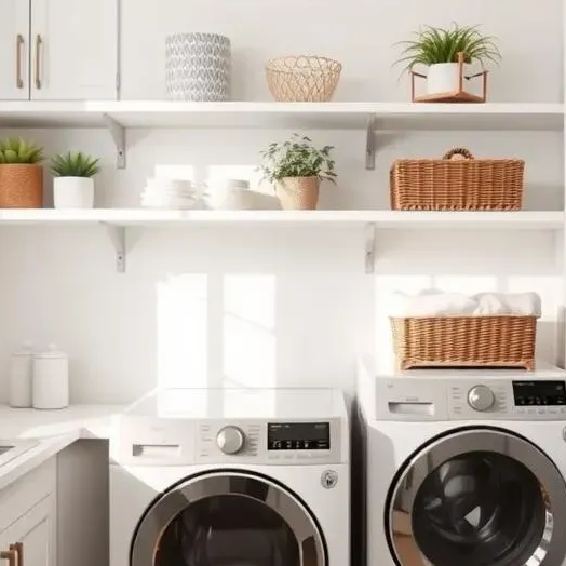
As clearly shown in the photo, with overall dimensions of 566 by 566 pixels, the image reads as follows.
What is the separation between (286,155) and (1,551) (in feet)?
5.04

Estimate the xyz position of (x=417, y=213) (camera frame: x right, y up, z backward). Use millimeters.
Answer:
(425, 219, -3022)

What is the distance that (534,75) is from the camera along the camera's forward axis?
3296mm

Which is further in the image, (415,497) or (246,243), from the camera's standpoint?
(246,243)

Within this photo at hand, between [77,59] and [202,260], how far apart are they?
779 mm

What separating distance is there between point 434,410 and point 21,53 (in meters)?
1.77

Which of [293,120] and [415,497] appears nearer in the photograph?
[415,497]

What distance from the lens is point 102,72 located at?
3.23 meters

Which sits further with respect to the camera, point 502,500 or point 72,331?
point 72,331

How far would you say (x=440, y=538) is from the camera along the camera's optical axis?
2755mm

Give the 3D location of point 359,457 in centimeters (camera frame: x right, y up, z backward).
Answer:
(25, -58, -317)

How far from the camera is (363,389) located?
9.65 ft

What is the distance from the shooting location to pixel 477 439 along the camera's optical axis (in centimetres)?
272

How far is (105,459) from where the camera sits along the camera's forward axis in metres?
2.97

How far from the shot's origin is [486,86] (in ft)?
10.6

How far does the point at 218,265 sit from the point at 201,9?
0.88m

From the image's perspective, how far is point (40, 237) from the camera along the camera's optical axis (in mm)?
3381

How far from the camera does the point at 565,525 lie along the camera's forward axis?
2702 millimetres

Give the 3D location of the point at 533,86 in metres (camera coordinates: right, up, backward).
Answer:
(0.86, 0.67, -3.30)

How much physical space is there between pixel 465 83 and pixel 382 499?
1.34m

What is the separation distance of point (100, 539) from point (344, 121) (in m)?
1.56
